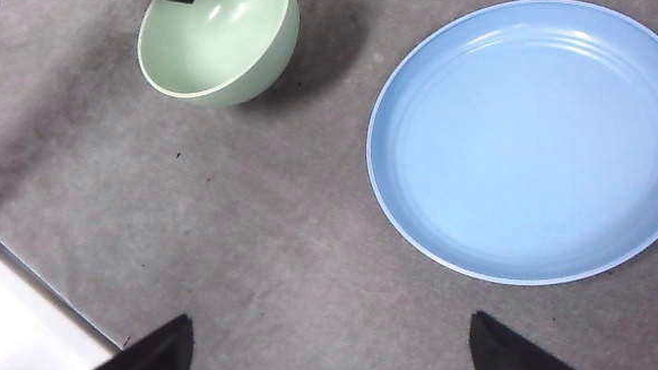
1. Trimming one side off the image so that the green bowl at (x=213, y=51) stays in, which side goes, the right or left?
right
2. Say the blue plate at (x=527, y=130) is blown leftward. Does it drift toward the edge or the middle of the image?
the middle
